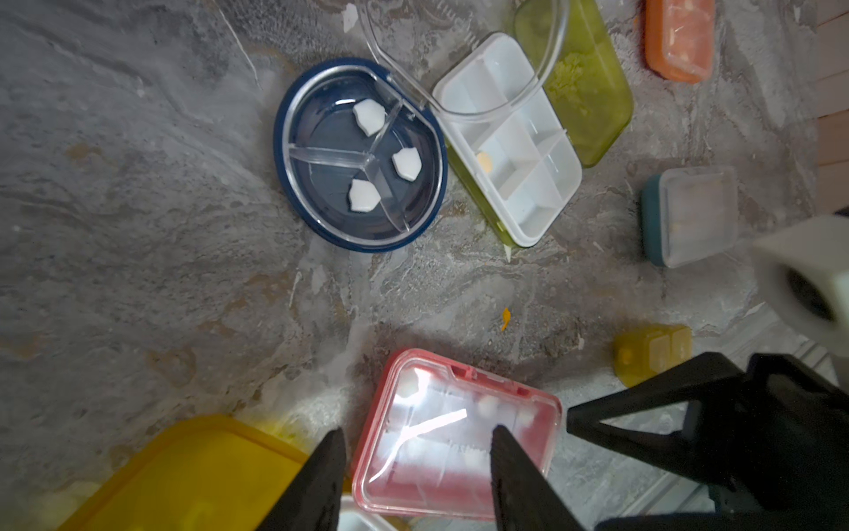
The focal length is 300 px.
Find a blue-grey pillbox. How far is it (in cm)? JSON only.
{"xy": [689, 216], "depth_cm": 22.0}
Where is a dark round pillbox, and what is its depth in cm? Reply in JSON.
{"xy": [360, 154], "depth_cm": 13.1}
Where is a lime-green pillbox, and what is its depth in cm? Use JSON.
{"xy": [505, 138], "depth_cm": 15.4}
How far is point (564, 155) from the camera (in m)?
0.172
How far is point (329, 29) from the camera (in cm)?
13.0
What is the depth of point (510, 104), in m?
0.152
